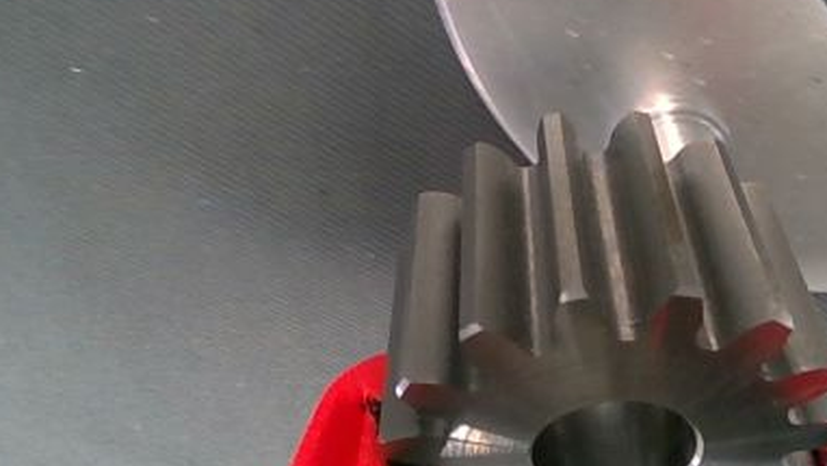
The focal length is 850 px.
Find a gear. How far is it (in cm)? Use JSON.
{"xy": [613, 371], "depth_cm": 7.0}
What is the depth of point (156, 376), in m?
0.151
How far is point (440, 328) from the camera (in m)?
0.073
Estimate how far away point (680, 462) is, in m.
0.079
